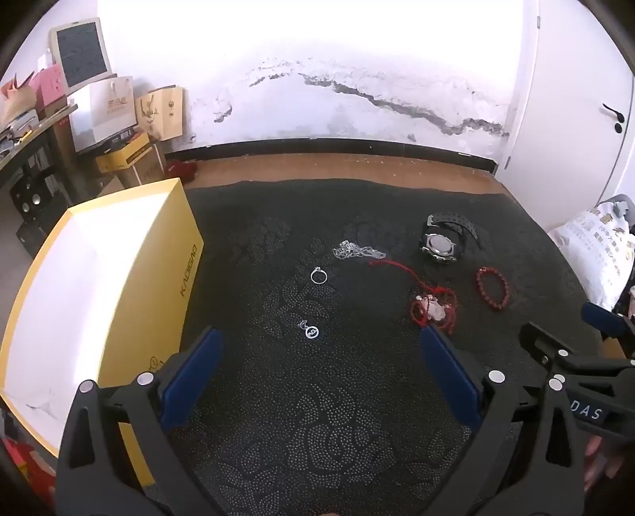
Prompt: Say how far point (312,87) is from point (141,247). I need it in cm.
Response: 141 centimeters

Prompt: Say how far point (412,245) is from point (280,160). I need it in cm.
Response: 129 centimeters

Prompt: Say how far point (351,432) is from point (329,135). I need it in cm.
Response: 154 centimeters

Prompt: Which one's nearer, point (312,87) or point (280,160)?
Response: point (312,87)

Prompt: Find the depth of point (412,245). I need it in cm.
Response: 32 centimeters

